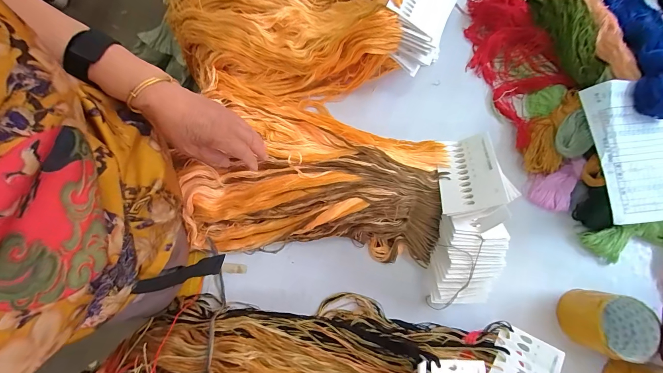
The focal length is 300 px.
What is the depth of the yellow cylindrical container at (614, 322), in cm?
43.1
